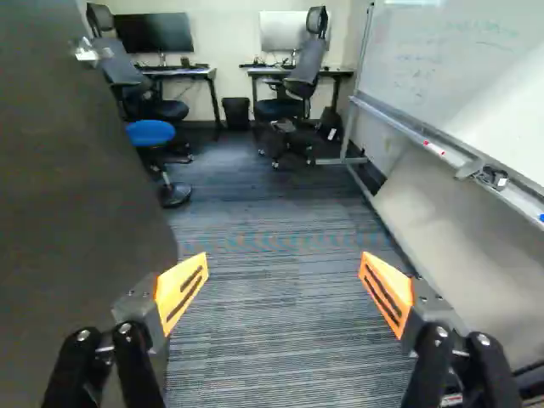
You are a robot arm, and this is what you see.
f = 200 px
How far from the camera would you say the whiteboard at pixel [450, 93] is? Use feet. Number only.
2.7
How far is the stool at pixel [150, 133] from the desks at pixel [189, 72]? Use feet. Number only.
4.5
What is the depth separation between the stool at pixel [150, 133] and the point at [153, 20], the farther of the two? Use feet. Number only.
2.7
What's the camera's distance to the desks at pixel [189, 72]? Use feet. Number only.
7.1
What's the depth to the point at [203, 162]? Use feet. Number only.
7.1
In the actual world, the whiteboard at pixel [450, 93] is how far from the point at [283, 90]? Use feet. Number only.
5.4
